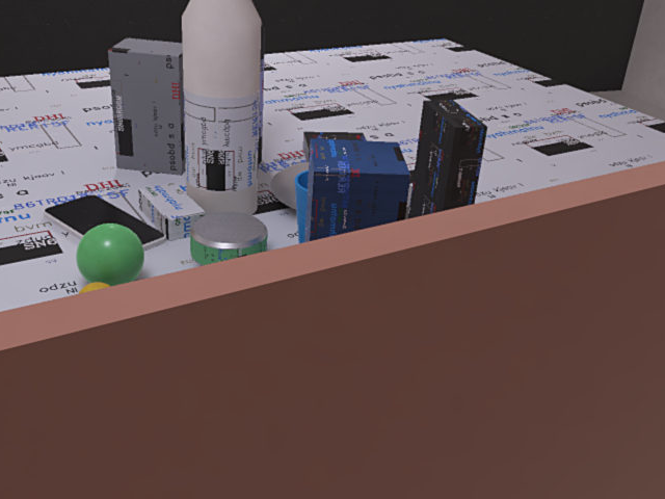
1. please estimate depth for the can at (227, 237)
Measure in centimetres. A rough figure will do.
That's 82 cm.
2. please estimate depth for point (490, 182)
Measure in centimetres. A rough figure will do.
That's 109 cm.
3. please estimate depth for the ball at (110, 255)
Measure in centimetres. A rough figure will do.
That's 74 cm.
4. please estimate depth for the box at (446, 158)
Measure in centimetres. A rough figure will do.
That's 81 cm.
